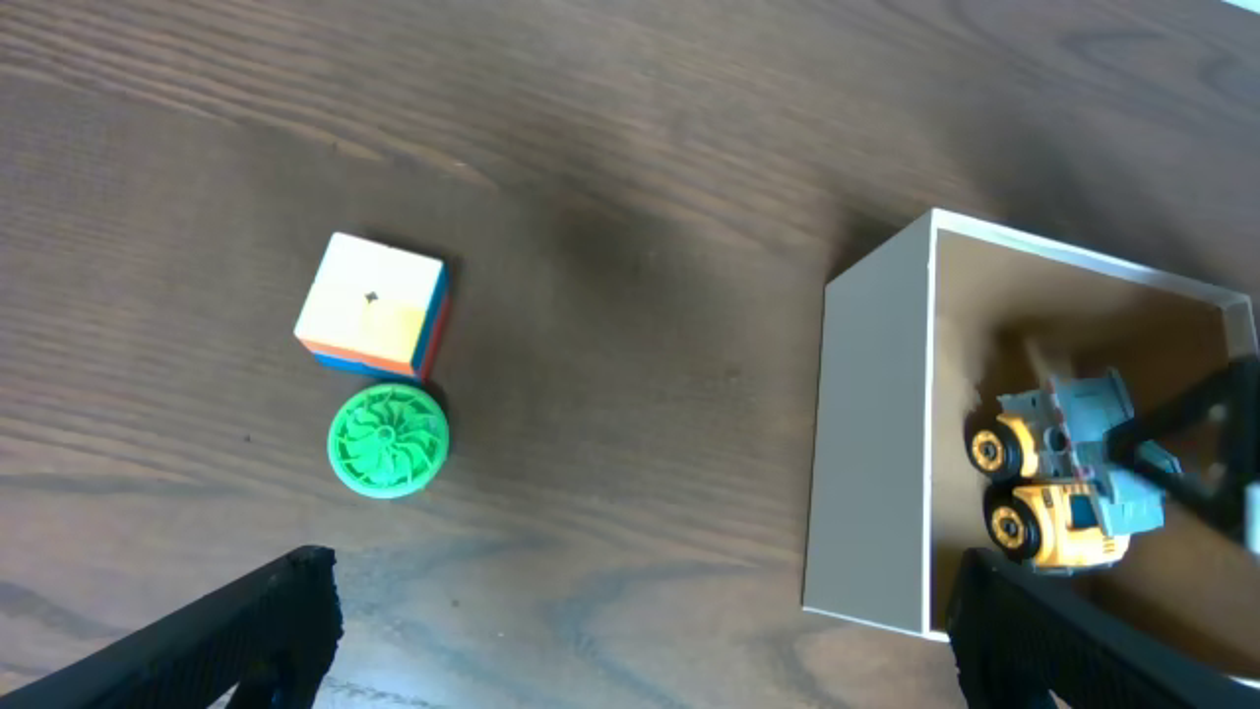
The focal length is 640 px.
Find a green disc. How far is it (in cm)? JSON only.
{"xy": [386, 442], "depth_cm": 28.4}
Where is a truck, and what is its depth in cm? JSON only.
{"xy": [1066, 483], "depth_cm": 32.8}
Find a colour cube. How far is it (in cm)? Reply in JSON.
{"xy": [375, 306], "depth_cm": 27.5}
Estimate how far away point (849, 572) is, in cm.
29.6
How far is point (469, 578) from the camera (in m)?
0.302
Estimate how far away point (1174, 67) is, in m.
0.518
